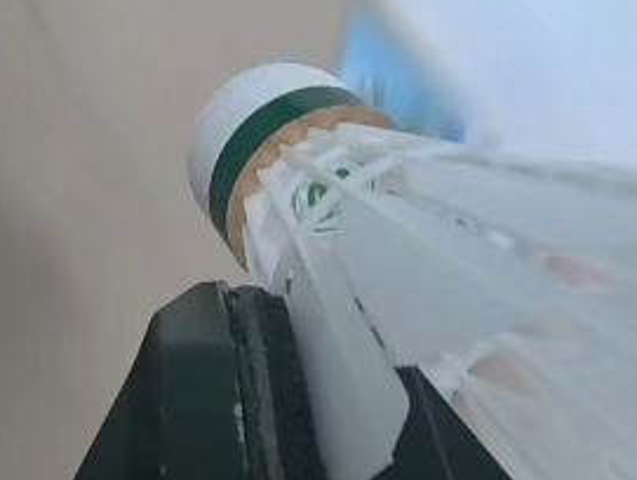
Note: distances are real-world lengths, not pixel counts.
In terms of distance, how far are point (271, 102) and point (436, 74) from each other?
0.499 meters

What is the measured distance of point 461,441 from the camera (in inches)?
2.77

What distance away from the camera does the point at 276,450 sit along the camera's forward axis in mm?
66

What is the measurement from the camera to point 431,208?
0.105 m

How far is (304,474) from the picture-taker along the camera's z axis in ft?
0.213

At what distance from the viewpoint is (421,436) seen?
0.070 m

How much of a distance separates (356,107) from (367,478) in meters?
0.060

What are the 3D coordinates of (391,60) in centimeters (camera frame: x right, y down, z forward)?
(4.3, -11.0, 57.3)

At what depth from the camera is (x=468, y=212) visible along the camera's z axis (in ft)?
0.350

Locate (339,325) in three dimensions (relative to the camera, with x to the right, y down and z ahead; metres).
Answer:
(0.002, 0.007, 0.079)

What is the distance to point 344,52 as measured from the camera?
21.13 inches

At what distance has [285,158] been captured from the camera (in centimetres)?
10.8
